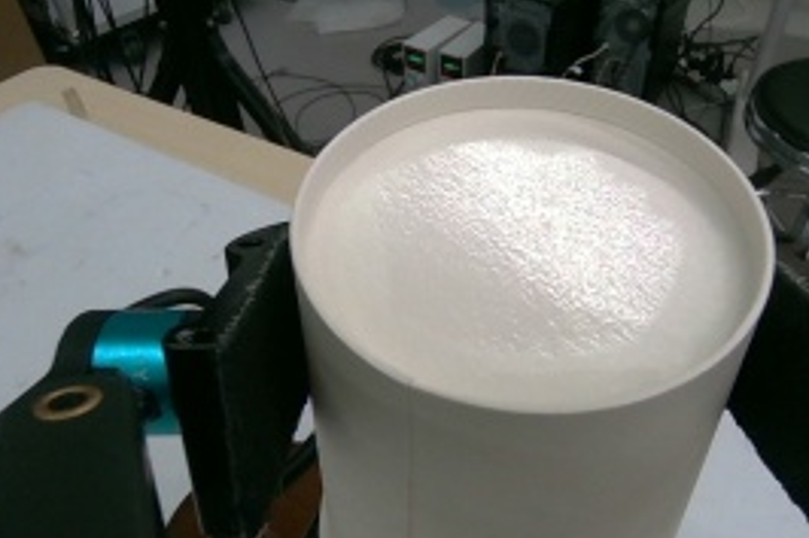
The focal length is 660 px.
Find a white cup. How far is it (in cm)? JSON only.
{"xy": [527, 244], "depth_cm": 8.8}
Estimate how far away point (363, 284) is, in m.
0.084
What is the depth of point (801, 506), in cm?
8.7
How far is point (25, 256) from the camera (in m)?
0.431
